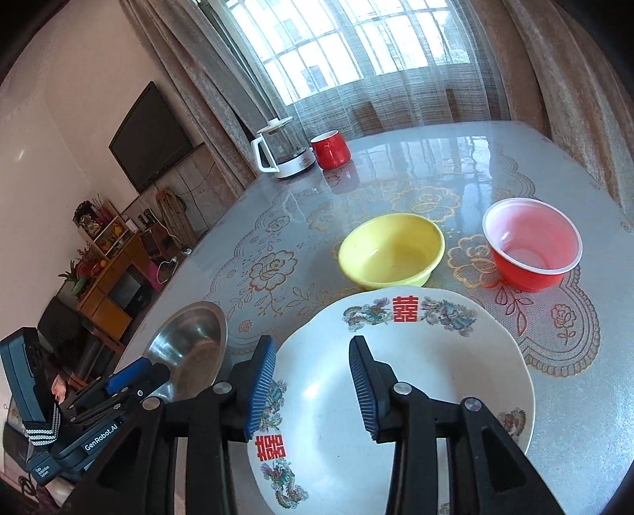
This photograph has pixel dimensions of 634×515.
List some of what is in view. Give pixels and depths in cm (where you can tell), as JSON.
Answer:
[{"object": "red bowl", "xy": [531, 246]}, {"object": "yellow bowl", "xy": [392, 250], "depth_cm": 29.2}, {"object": "steel bowl", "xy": [190, 341], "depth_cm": 31.4}, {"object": "white plate", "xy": [416, 376], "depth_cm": 16.1}]

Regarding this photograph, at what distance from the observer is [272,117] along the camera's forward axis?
95.9 cm

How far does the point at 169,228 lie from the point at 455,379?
225.4 centimetres

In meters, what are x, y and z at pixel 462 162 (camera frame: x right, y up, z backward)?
(0.300, 0.229, -0.381)

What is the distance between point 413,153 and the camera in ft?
1.594

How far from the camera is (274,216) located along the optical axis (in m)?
0.522

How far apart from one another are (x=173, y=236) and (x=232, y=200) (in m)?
0.776

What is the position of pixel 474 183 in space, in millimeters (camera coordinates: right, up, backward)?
(273, 157, -322)

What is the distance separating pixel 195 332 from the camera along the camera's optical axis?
1.027 feet

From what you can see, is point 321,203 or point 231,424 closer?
point 231,424

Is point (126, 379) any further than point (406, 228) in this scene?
No

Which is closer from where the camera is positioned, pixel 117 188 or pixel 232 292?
pixel 232 292

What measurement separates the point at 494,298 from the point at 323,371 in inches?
7.12

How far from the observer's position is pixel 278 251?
411 millimetres

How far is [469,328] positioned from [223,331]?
22.8cm

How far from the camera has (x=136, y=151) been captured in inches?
53.34

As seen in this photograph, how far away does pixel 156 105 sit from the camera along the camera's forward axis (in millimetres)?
1031

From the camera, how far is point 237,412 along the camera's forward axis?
0.070m
